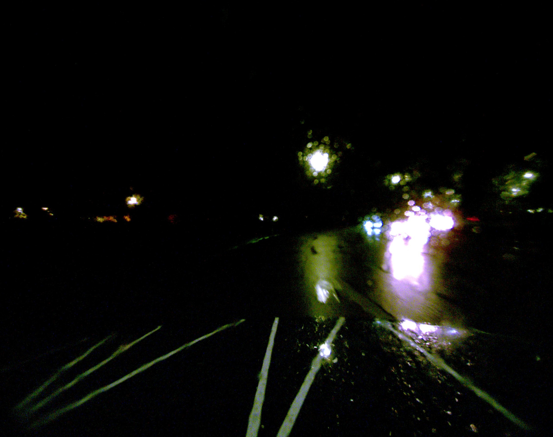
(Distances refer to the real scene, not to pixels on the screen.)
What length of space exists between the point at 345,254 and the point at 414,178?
1758 centimetres

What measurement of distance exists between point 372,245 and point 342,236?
6.66m

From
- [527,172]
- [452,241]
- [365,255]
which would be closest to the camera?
[365,255]

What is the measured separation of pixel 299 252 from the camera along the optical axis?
9.80 meters

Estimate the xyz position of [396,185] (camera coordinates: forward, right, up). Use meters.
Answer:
(47.01, 28.91, 8.53)

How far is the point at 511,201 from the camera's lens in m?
16.9

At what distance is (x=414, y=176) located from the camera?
20.8m

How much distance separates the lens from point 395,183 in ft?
155

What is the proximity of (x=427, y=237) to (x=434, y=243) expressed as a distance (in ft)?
15.0

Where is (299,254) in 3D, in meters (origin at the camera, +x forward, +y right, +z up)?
(9.26, 1.02, -1.60)

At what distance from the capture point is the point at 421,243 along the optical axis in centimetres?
1149

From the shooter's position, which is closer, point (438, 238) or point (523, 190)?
point (438, 238)

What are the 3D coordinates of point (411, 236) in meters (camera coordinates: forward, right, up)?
(15.90, 10.91, -1.33)

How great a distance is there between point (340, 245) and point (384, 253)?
3.06 m

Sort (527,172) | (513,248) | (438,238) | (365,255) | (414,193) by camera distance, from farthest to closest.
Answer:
(414,193) > (527,172) > (438,238) > (513,248) > (365,255)

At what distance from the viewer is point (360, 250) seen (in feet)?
32.4

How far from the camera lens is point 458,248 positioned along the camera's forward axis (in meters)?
9.85

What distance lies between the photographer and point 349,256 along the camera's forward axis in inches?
335

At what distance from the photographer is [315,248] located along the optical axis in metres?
11.1

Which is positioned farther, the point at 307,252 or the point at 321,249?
the point at 321,249

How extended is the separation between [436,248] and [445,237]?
6829mm

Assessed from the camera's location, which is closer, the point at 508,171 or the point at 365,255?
the point at 365,255

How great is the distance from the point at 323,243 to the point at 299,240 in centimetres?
294
